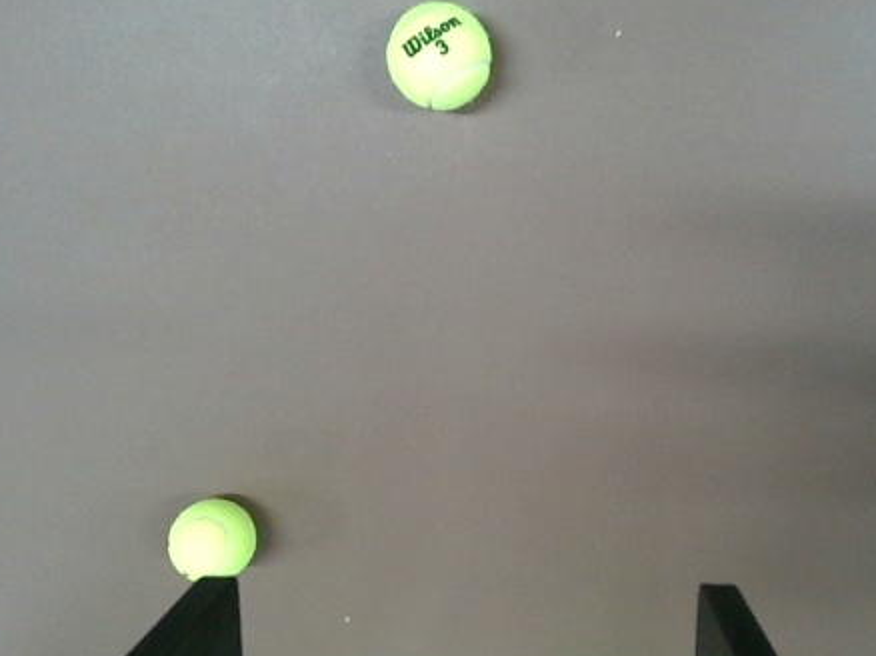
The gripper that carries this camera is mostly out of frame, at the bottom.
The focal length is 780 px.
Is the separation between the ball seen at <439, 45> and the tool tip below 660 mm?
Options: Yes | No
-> Yes
